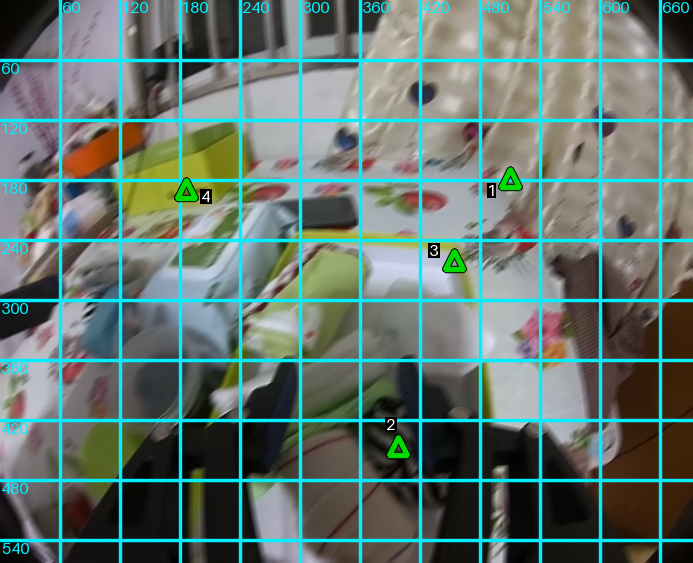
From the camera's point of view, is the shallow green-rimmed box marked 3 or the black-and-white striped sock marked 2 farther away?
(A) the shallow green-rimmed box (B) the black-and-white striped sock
A
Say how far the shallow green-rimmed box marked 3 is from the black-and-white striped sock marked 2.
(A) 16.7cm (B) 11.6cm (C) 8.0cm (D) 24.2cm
A
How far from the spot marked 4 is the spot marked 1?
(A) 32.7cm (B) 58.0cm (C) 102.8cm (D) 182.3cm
B
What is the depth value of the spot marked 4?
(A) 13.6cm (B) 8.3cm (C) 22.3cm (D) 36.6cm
D
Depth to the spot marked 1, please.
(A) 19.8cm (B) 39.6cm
B
